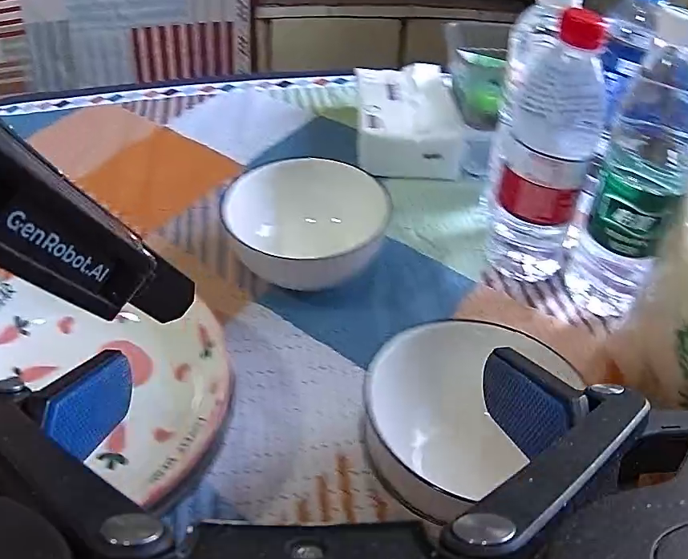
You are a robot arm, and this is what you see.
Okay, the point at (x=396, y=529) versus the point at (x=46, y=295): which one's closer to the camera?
The point at (x=396, y=529)
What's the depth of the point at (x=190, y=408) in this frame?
33.1 cm
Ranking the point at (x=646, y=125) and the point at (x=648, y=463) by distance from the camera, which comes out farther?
The point at (x=646, y=125)
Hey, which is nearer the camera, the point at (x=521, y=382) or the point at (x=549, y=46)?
The point at (x=521, y=382)
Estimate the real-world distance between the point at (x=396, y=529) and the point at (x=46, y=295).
37.6 cm
